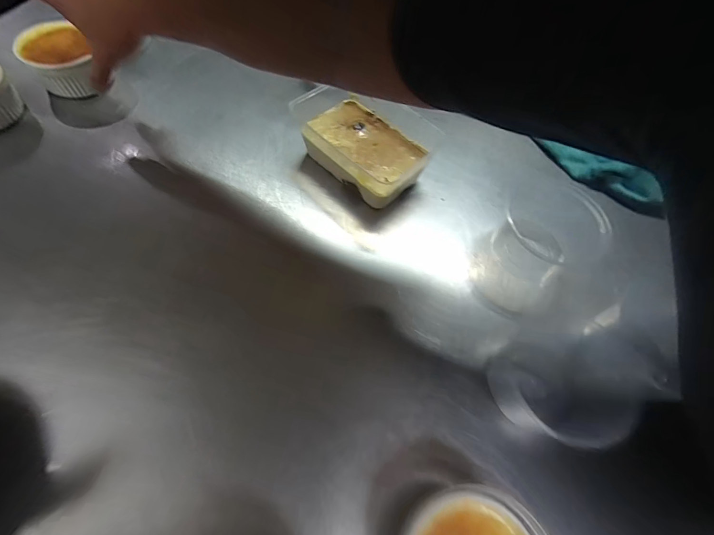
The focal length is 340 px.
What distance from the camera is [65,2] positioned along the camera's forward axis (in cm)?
34.1

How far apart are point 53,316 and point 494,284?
1.545 ft

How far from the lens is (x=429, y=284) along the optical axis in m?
0.41

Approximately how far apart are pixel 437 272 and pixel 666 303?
24.5cm

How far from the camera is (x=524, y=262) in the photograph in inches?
16.26

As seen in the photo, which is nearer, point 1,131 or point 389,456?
point 389,456

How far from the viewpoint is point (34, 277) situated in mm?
349

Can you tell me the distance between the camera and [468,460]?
0.31m

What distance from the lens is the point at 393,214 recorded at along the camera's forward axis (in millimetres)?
443

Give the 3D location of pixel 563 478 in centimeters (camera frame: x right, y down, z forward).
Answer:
(20.1, 20.5, 33.0)

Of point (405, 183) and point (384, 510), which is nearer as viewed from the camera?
point (384, 510)

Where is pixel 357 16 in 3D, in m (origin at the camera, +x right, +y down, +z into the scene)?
(0.000, -0.170, 0.228)

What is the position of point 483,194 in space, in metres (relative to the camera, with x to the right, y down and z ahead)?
(0.172, -0.099, 0.460)

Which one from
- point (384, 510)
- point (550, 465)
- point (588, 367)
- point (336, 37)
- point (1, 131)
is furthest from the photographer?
point (1, 131)

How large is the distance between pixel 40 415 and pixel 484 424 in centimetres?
40.7

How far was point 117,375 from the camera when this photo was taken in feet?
1.08

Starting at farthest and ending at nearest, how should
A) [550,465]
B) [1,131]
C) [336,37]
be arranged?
[1,131] > [550,465] > [336,37]

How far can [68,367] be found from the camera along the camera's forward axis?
0.32 meters

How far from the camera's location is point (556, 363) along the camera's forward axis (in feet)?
1.20

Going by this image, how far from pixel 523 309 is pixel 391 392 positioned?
182 millimetres

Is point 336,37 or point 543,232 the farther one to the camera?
point 543,232

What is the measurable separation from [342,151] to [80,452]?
1.315 ft

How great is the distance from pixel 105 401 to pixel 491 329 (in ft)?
1.29
